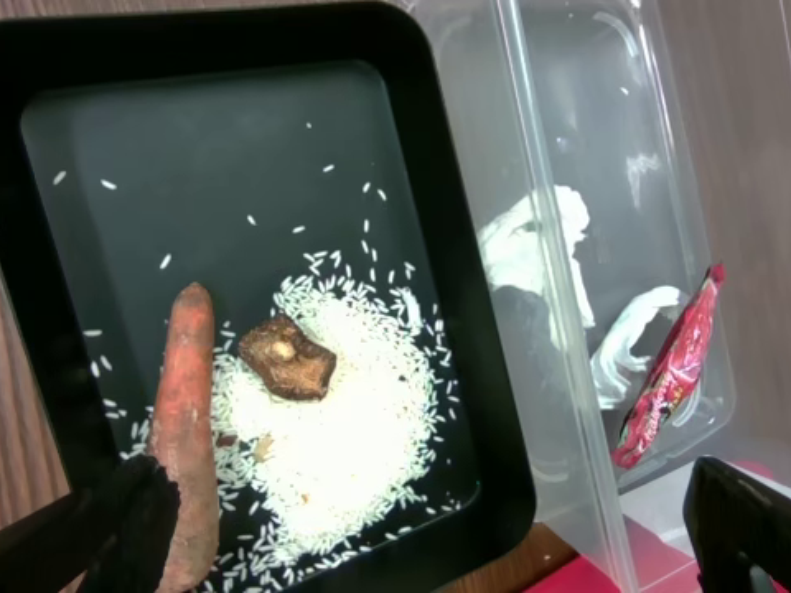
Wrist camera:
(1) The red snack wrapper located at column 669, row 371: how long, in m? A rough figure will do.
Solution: 0.13 metres
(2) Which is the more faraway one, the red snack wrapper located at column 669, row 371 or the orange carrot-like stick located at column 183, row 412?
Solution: the red snack wrapper
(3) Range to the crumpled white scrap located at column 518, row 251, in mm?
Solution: 283 millimetres
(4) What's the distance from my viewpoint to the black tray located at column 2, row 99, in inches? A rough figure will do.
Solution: 8 inches
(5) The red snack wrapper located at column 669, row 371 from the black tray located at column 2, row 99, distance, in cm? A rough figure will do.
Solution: 34 centimetres
